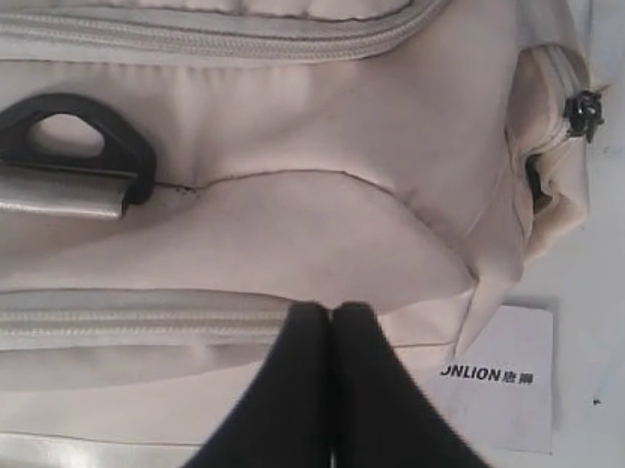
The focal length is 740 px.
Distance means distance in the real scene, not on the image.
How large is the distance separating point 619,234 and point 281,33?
0.241 meters

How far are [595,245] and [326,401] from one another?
1.014 ft

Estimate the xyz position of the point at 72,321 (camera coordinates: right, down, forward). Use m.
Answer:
(-0.061, 0.022, 0.193)

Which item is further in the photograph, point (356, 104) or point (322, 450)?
point (356, 104)

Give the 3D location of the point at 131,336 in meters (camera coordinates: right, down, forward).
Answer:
(-0.047, 0.026, 0.195)

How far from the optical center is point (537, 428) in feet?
1.157

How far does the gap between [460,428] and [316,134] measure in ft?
0.662

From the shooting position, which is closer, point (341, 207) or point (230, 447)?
point (230, 447)

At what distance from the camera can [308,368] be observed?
0.096 m

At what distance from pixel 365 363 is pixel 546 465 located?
287mm

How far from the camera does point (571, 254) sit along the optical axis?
36.8 centimetres

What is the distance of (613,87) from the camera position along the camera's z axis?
1.262 feet

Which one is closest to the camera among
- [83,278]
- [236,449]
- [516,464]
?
[236,449]

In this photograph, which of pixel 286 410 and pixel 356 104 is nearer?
pixel 286 410

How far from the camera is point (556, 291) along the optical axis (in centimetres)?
36.4

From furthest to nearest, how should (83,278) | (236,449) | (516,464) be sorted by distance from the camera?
(516,464)
(83,278)
(236,449)

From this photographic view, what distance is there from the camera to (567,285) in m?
0.365

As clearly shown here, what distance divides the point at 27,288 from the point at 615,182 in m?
0.292

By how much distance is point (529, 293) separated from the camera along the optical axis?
36.4 centimetres

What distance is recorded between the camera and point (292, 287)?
19.9cm

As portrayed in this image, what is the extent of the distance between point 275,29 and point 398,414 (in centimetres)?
13.7

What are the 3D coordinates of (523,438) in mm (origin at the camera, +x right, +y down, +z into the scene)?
(97, 93, 352)

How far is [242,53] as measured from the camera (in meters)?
0.198
